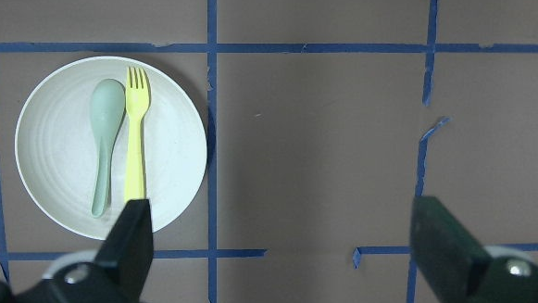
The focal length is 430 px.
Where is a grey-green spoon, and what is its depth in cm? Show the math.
Location: (106, 106)
Opposite edges: (107, 79), (107, 206)
Span in the image = 206 − 79 = 127 px
Actual span ≈ 14.2 cm
Depth = focal length × actual span ÷ span in the image = 430 × 14.2 ÷ 127 = 48.1 cm
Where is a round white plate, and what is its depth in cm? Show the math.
Location: (55, 145)
Opposite edges: (16, 160), (203, 132)
Span in the image = √((203 − 16)² + (160 − 132)²) = 189 px
Actual span ≈ 19.6 cm
Depth = focal length × actual span ÷ span in the image = 430 × 19.6 ÷ 189 = 44.6 cm
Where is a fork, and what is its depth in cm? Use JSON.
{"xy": [137, 96], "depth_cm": 45.1}
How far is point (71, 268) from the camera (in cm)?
10.1
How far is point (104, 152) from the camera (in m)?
0.463
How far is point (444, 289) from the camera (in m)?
0.119
